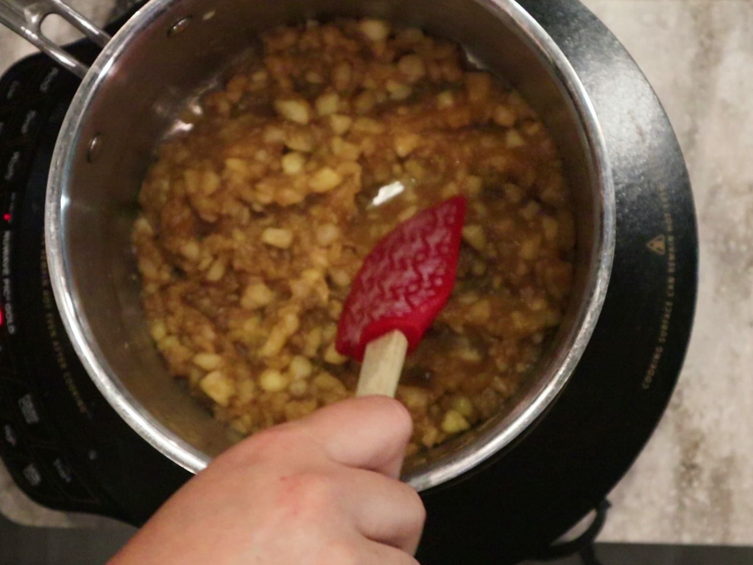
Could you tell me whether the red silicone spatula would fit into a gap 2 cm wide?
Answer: no
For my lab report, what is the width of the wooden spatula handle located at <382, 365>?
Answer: 1.4 cm
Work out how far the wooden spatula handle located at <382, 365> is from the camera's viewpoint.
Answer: 36.2 cm
